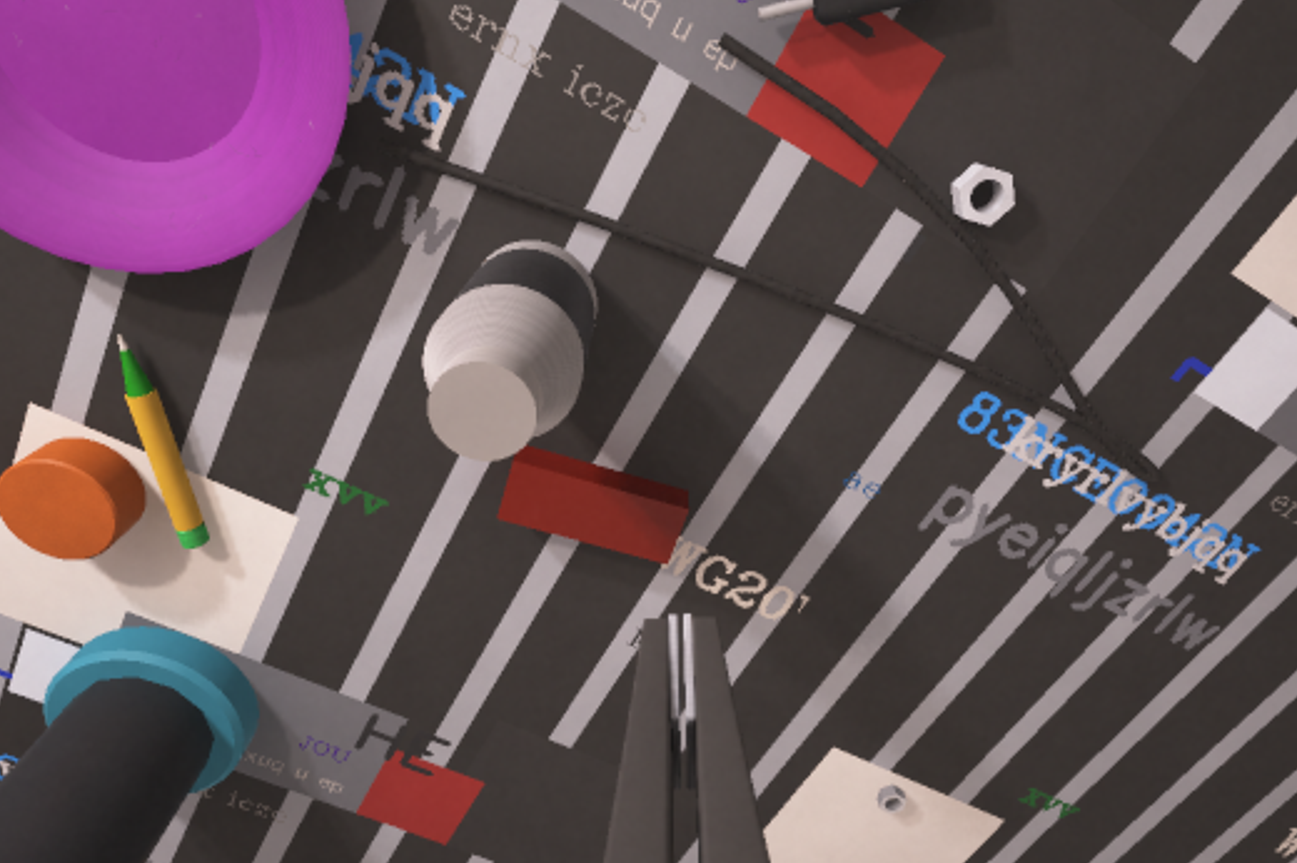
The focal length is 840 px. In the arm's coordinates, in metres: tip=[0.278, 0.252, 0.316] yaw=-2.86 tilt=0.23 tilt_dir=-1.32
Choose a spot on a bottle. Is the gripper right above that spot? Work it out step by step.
Bottle: pixel (510, 350)
Spot straight below the gripper: (666, 279)
Gap right in the image ≈ -0.045 m
Gap up in the image ≈ 0.005 m (as if seen from straight overhead; perspective puts the point's pixel below the landing spot)
Image right, in the arm's axes = (cos(yaw), sin(yaw)) = (cos(-2.86), sin(-2.86)) = (-0.961, -0.278)
Image up, in the arm's axes = (-sin(yaw), cos(yaw)) = (0.278, -0.961)
Move = gap right * image right + gap up * image up = -0.045 * (-0.961, -0.278) + 0.005 * (0.278, -0.961) = (0.045, 0.008) m
Goal = tip + move = (0.278, 0.252) + (0.045, 0.008) = (0.323, 0.260) m
Distance to move = sqrt(0.045^2 + 0.008^2) = 0.046 m
Lined up (within 0.02 m)? 0.046 >= 0.02, so no
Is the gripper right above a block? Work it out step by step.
Block: pixel (594, 505)
Spot straight below the gripper: (666, 279)
Gap right in the image ≈ -0.032 m
Gap up in the image ≈ -0.091 m
Image right, in the arm's axes = (cos(yaw), sin(yaw)) = (cos(-2.86), sin(-2.86)) = (-0.961, -0.278)
Image up, in the arm's axes = (-sin(yaw), cos(yaw)) = (0.278, -0.961)
Move = gap right * image right + gap up * image up = -0.032 * (-0.961, -0.278) + (-0.091) * (0.278, -0.961) = (0.005, 0.096) m
Goal = tip + move = (0.278, 0.252) + (0.005, 0.096) = (0.283, 0.348) m
Distance to move = sqrt(0.005^2 + 0.096^2) = 0.096 m
Lined up (within 0.02 m)? 0.096 >= 0.02, so no
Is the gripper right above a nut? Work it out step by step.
Nut: pixel (998, 198)
Spot straight below the gripper: (666, 279)
Gap right in the image ≈ 0.125 m
Gap up in the image ≈ 0.029 m
Image right, in the arm's axes = (cos(yaw), sin(yaw)) = (cos(-2.86), sin(-2.86)) = (-0.961, -0.278)
Image up, in the arm's axes = (-sin(yaw), cos(yaw)) = (0.278, -0.961)
Move = gap right * image right + gap up * image up = 0.125 * (-0.961, -0.278) + 0.029 * (0.278, -0.961) = (-0.112, -0.063) m
Goal = tip + move = (0.278, 0.252) + (-0.112, -0.063) = (0.166, 0.189) m
Distance to move = sqrt((-0.112)^2 + (-0.063)^2) = 0.129 m
Lined up (within 0.02 m)? 0.129 >= 0.02, so no
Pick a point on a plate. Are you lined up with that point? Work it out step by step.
Plate: pixel (120, 113)
Spot straight below the gripper: (666, 279)
Gap right in the image ≈ -0.191 m
Gap up in the image ≈ 0.065 m
Image right, in the arm's axes = (cos(yaw), sin(yaw)) = (cos(-2.86), sin(-2.86)) = (-0.961, -0.278)
Image up, in the arm's axes = (-sin(yaw), cos(yaw)) = (0.278, -0.961)
Move = gap right * image right + gap up * image up = -0.191 * (-0.961, -0.278) + 0.065 * (0.278, -0.961) = (0.202, -0.009) m
Goal = tip + move = (0.278, 0.252) + (0.202, -0.009) = (0.480, 0.243) m
Distance to move = sqrt(0.202^2 + (-0.009)^2) = 0.202 m
Lined up (within 0.02 m)? 0.202 >= 0.02, so no
